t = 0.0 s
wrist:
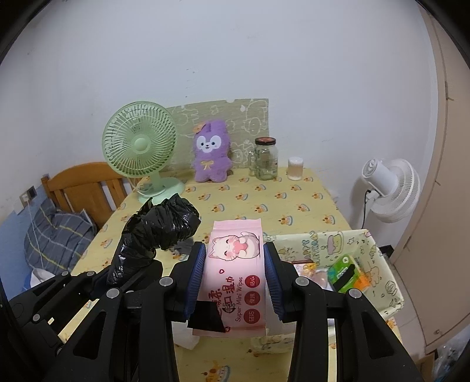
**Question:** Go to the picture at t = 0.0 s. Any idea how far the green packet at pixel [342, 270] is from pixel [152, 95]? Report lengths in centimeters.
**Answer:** 79.3cm

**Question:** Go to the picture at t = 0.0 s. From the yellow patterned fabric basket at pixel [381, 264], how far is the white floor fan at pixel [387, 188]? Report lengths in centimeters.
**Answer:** 54.2cm

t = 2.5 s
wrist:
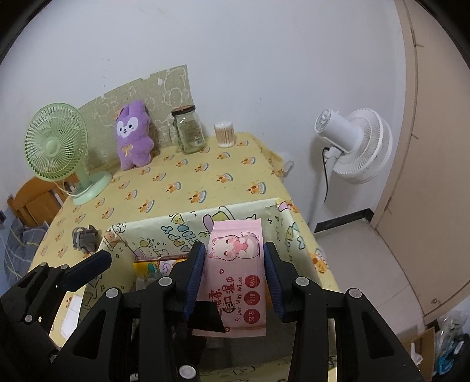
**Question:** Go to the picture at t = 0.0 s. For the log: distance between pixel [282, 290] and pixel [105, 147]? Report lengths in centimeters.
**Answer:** 50.1cm

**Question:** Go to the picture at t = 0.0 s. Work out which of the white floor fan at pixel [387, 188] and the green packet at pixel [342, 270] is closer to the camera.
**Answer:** The green packet

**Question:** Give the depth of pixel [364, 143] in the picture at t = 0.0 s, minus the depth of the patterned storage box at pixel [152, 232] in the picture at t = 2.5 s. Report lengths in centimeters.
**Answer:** 45.7cm

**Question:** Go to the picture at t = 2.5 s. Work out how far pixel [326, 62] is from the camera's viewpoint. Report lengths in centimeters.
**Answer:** 46.4cm

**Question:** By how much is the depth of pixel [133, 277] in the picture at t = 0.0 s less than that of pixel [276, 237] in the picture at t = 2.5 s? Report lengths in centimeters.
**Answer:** 7.2cm

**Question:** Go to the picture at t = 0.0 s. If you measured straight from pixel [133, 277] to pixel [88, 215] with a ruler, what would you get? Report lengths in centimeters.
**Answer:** 110.3cm

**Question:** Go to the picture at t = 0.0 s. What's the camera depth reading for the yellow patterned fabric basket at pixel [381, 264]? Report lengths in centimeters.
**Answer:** 18.5cm

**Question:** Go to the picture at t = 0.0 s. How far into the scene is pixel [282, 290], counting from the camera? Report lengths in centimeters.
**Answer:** 7.4cm

